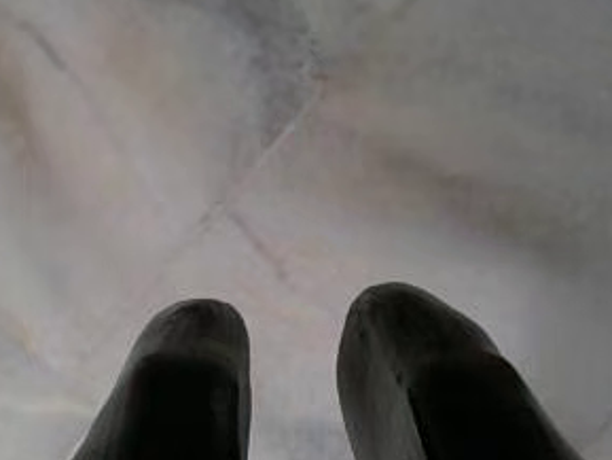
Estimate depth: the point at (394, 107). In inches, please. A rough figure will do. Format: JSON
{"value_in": 27}
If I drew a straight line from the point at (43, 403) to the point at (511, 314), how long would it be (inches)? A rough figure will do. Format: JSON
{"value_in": 15}
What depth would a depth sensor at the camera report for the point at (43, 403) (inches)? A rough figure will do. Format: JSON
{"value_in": 27}
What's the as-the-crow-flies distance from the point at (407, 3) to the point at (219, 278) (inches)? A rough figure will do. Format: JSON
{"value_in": 10}
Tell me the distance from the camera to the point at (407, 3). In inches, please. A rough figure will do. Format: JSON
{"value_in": 27}
